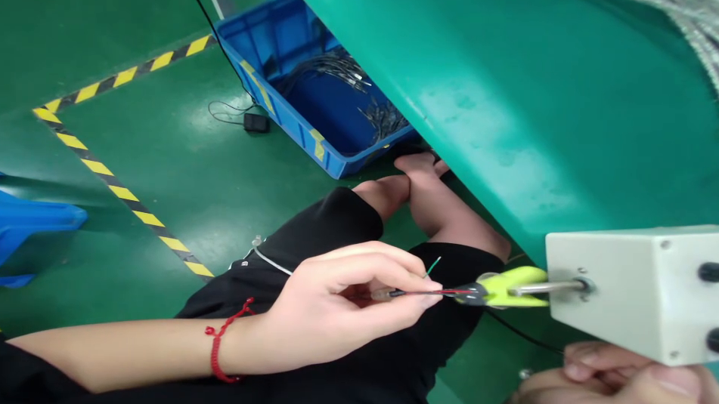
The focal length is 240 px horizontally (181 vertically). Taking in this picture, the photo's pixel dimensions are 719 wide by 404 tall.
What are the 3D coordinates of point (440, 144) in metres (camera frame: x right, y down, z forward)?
(0.060, -0.056, 0.194)

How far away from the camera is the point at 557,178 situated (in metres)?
0.208

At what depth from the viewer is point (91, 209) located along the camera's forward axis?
76.3 centimetres

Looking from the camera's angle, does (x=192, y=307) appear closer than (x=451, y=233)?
Yes

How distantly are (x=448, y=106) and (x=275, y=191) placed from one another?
2.617ft

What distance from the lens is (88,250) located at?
0.754 meters

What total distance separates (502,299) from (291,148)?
903 mm

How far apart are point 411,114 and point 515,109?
3.22 inches

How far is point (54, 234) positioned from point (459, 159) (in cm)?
130.9

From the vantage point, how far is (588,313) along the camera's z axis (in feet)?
0.534

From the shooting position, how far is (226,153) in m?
0.863

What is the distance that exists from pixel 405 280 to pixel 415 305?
0.022 metres

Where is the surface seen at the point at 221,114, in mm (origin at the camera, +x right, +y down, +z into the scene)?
(-497, -416, 864)

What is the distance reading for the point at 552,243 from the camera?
7.49 inches

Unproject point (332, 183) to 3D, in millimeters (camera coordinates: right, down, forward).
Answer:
(-108, -91, 937)

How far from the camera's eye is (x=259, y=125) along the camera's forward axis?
2.822ft

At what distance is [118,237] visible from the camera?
0.771 metres

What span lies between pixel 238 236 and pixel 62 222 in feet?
2.008

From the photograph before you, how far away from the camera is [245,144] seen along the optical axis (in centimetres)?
87.5
